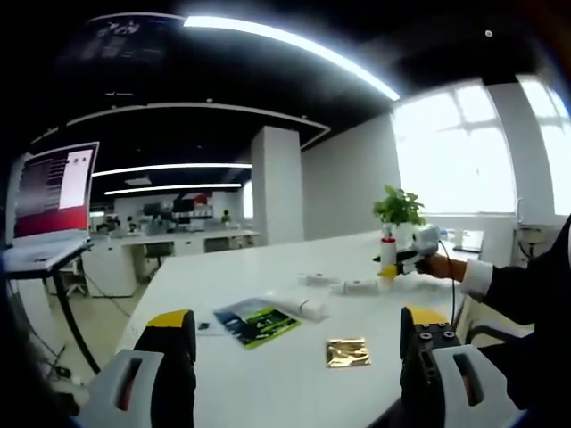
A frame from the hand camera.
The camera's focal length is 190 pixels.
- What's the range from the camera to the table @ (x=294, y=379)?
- The camera is 17.9 centimeters from the table @ (x=294, y=379).
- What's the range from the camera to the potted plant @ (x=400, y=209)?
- The camera is 104.6 centimeters from the potted plant @ (x=400, y=209).
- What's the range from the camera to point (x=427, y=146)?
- The camera is 185.0 centimeters from point (x=427, y=146).
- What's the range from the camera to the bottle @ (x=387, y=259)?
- The camera is 44.1 centimeters from the bottle @ (x=387, y=259).
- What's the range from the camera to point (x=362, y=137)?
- The camera is 286.2 centimeters from point (x=362, y=137).
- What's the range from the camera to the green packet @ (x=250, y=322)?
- The camera is 32.3 centimeters from the green packet @ (x=250, y=322).
